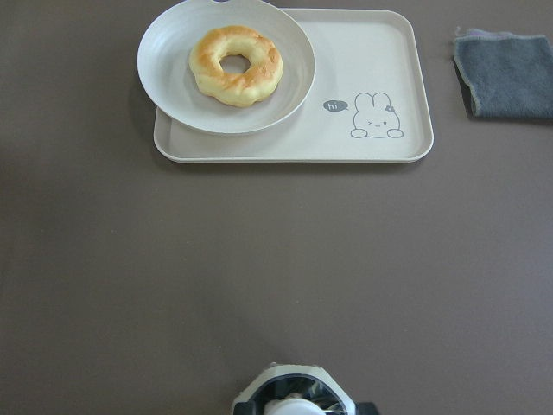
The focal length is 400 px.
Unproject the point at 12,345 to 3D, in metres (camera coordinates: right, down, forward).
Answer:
(-0.237, 0.121, 0.358)

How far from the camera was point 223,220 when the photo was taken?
1.343ft

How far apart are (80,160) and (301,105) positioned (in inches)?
9.87

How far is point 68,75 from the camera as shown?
0.475 meters

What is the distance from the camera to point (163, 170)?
0.430 metres

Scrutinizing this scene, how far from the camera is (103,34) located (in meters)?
0.502

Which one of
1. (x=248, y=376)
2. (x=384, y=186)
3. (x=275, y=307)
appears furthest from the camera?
(x=384, y=186)

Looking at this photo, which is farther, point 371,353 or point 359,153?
point 359,153

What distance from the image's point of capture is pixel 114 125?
45.0cm

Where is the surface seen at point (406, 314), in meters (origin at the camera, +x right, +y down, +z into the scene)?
(0.122, 0.098, 0.378)

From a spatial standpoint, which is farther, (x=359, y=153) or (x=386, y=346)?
(x=359, y=153)

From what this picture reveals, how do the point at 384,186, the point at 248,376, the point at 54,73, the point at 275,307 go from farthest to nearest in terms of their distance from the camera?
the point at 54,73
the point at 384,186
the point at 275,307
the point at 248,376

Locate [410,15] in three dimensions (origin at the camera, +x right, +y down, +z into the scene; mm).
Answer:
(176, -256, 528)

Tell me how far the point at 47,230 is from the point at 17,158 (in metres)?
0.095

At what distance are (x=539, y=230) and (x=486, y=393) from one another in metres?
0.176

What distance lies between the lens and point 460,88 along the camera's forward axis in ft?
1.584

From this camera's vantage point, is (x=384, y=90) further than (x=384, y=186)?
Yes

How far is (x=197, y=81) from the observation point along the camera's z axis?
43.9cm

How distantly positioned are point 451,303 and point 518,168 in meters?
0.179

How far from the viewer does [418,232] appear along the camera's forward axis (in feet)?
1.345

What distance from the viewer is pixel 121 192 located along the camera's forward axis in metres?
0.418

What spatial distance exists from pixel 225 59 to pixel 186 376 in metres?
0.346

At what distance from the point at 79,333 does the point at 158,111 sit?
0.791 ft
